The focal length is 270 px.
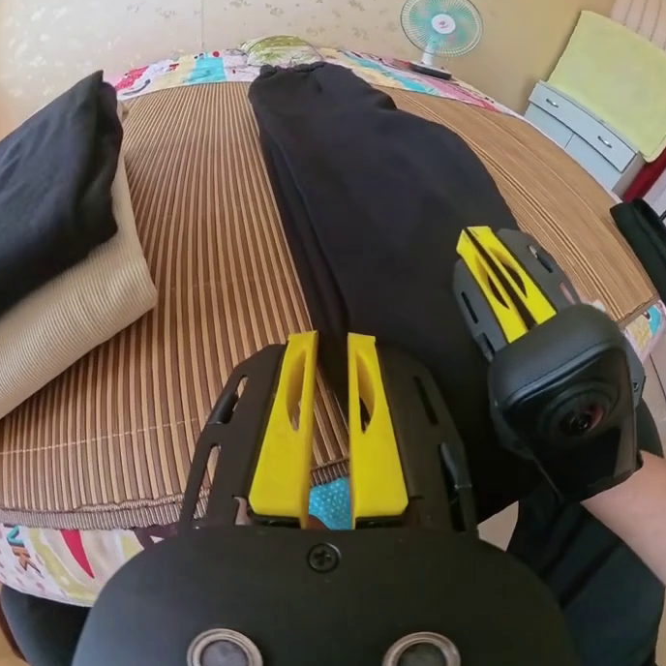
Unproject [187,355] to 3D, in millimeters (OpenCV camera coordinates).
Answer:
(-117, 17, 201)

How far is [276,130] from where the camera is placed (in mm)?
361

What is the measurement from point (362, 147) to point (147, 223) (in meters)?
0.315

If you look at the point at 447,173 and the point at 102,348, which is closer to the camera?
the point at 102,348

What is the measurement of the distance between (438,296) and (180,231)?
0.283 m

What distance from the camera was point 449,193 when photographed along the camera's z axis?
31.9cm

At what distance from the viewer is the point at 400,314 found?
23.3 centimetres

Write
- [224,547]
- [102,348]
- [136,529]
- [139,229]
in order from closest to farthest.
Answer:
[224,547] → [136,529] → [102,348] → [139,229]

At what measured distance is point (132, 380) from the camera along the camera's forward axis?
18.1 centimetres

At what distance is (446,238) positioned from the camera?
0.280 meters

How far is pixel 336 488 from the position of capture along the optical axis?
0.170m

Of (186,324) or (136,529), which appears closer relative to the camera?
(136,529)

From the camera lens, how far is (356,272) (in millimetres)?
249

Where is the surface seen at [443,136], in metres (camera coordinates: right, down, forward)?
(0.182, -0.327, 0.366)

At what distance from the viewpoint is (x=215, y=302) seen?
232 mm

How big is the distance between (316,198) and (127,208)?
7.61 inches

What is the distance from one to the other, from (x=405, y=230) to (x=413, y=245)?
0.022 metres

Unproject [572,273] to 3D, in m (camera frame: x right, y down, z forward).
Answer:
(0.397, -0.105, 0.344)

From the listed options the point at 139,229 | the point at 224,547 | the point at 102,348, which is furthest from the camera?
the point at 139,229

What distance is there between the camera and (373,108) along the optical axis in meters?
0.409

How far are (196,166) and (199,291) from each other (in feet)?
0.840

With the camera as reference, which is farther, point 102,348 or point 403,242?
point 403,242

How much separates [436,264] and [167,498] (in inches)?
12.00
